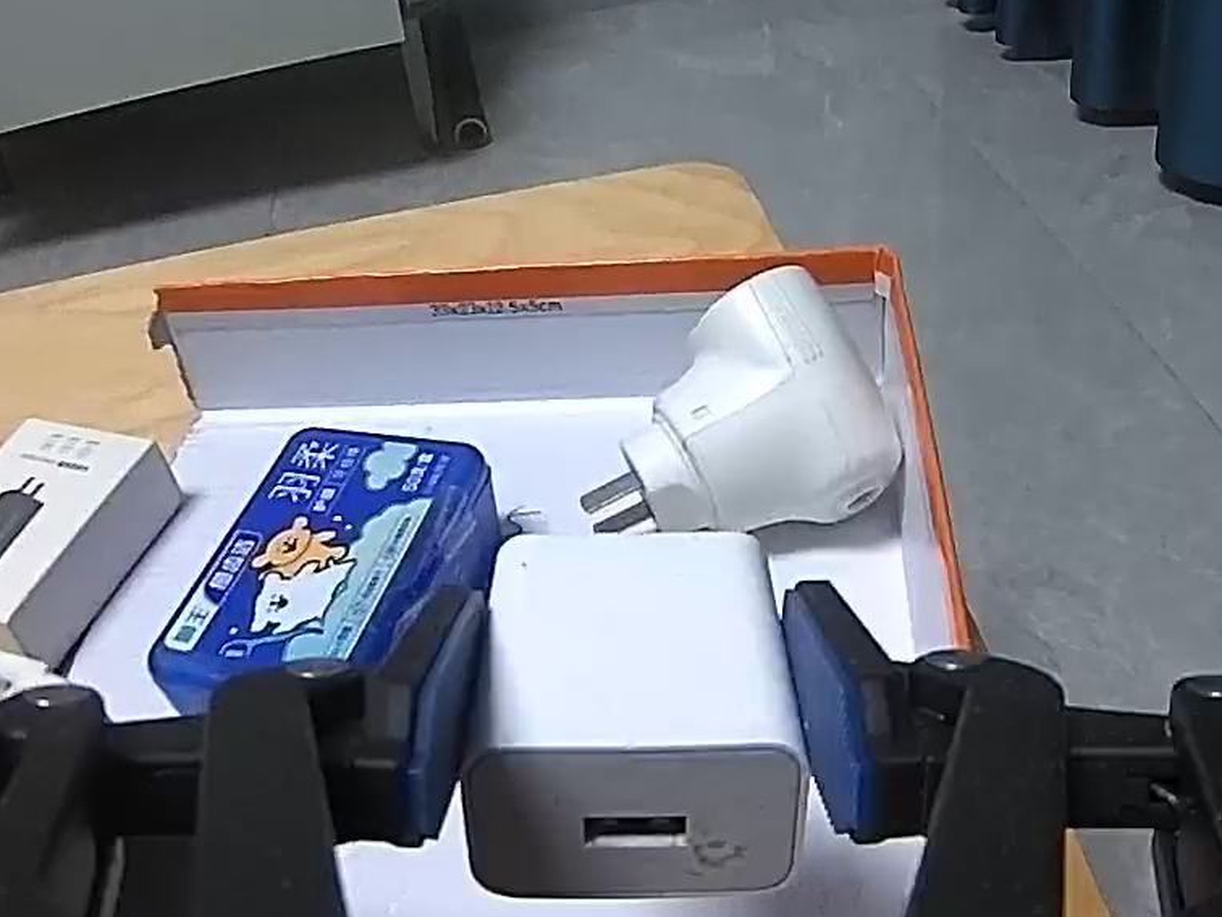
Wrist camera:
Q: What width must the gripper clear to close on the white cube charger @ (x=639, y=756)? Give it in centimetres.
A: 3.1 cm
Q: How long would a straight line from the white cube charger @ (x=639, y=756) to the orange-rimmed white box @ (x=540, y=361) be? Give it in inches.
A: 9.8 in
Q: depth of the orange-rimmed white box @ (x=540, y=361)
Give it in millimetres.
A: 356 mm
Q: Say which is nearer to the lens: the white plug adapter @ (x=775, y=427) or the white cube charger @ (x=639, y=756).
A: the white cube charger
